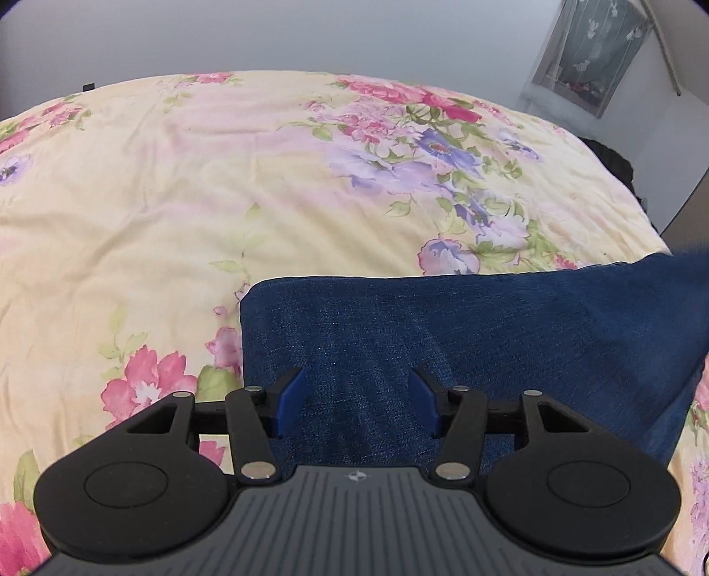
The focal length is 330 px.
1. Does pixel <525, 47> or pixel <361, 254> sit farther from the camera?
pixel <525, 47>
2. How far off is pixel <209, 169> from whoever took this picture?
~0.298 m
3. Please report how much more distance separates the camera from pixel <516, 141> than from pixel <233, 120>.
~0.132 m
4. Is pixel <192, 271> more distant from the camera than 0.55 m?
nope
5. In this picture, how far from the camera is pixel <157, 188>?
~0.269 m
